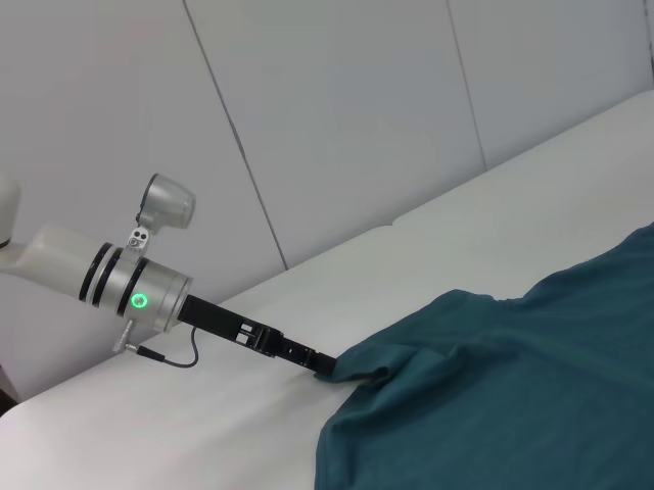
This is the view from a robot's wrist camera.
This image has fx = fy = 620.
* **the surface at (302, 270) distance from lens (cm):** 92.1
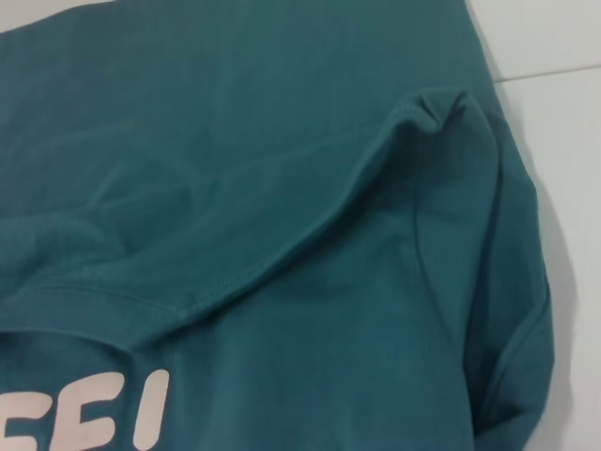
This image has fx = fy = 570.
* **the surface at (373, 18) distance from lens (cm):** 36.3
